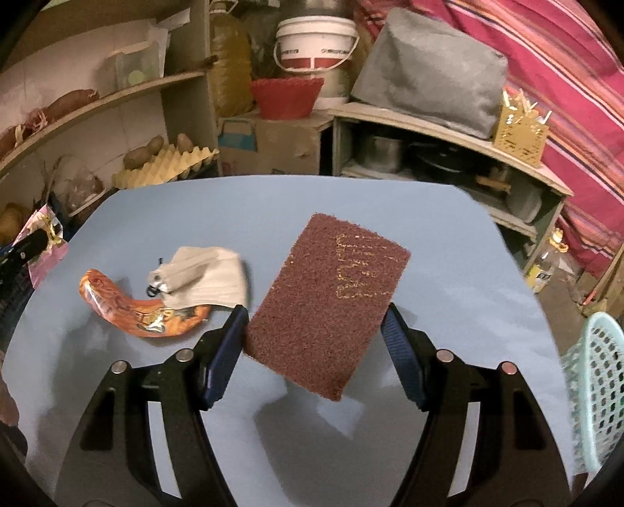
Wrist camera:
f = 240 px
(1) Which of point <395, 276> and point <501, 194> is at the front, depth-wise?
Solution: Point <395, 276>.
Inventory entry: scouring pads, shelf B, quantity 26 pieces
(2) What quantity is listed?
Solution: 26 pieces
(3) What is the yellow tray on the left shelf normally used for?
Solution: It is normally used to hold eggs and keep them from breaking.
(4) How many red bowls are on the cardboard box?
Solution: Just one
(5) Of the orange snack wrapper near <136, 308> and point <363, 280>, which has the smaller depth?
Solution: Point <363, 280>.
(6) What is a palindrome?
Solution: A palindrome is a word or phrase that reads the same forwards and backwards.
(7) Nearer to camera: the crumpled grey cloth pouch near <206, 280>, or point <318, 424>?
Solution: Point <318, 424>.
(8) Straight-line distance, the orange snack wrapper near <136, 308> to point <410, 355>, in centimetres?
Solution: Approx. 23 cm.
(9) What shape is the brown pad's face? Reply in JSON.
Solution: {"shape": "rectangle"}
